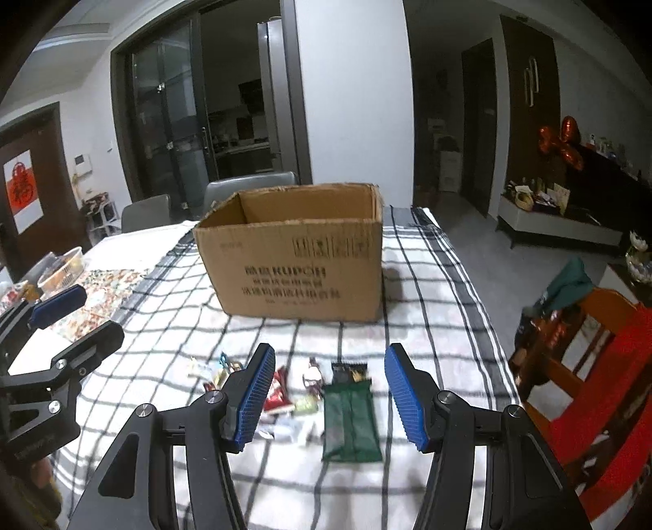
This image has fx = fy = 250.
I want the one farther from the camera, the open cardboard box seen at (298, 265) or the dark green packet seen at (351, 416). Answer: The open cardboard box
Out of the spot at (260, 192) and the spot at (183, 372), which one is the farther away? Answer: The spot at (260, 192)
Does the spot at (333, 86) lie farther from the camera than the spot at (252, 103)? Answer: No
the spot at (348, 123) vs the spot at (382, 363), which is further away Answer: The spot at (348, 123)
